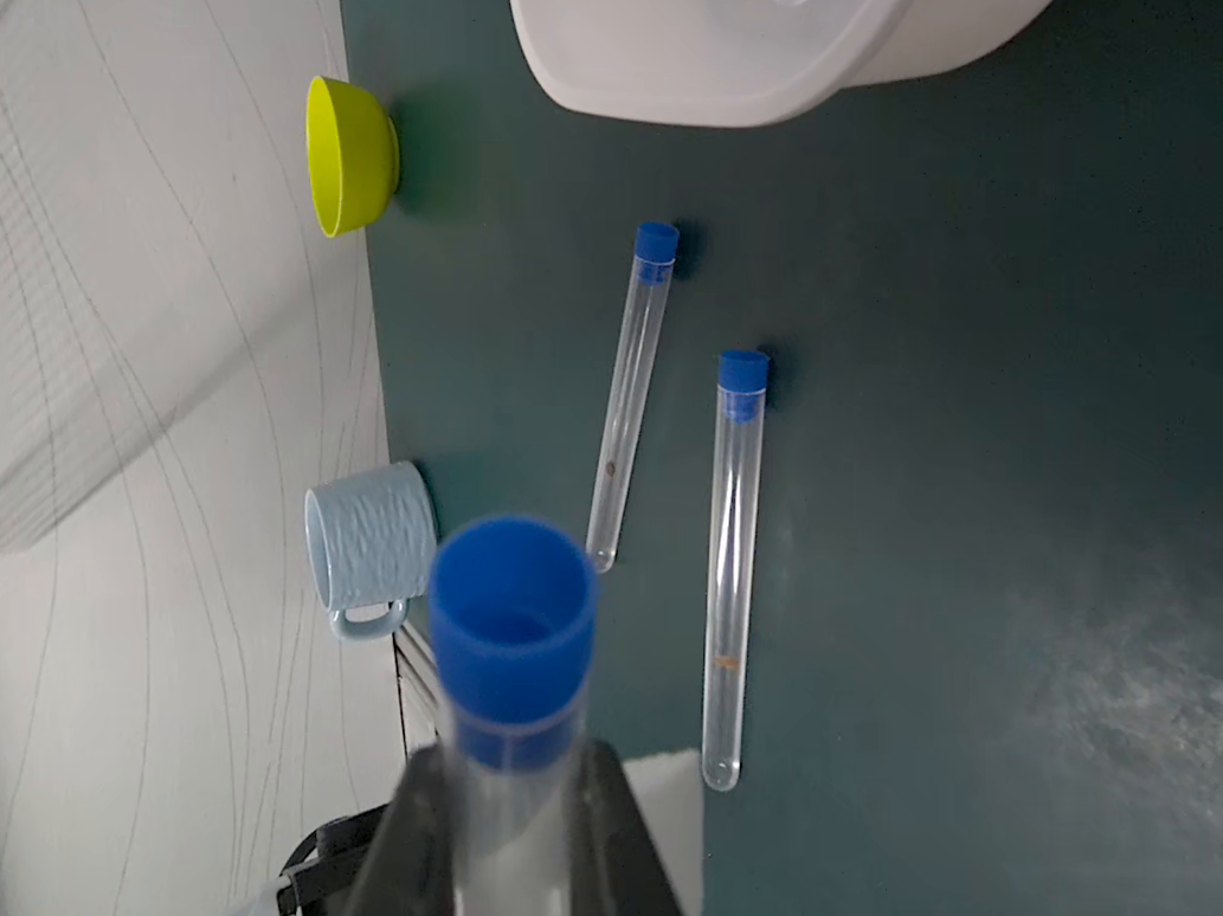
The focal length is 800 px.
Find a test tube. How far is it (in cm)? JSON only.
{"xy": [739, 425], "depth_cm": 26.8}
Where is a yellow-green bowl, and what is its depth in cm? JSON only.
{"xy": [352, 134], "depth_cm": 55.8}
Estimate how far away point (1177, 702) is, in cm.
16.5
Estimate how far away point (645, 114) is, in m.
0.195
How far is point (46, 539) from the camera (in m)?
0.653
